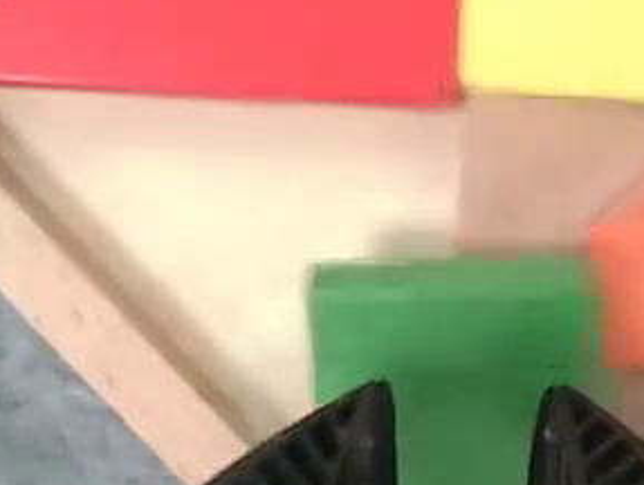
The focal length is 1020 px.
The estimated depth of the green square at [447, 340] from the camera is 0.14 m.
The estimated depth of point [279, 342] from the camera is 0.15 m.
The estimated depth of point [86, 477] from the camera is 0.16 m.
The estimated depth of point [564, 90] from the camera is 0.14 m.
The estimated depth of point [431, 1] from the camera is 0.14 m.
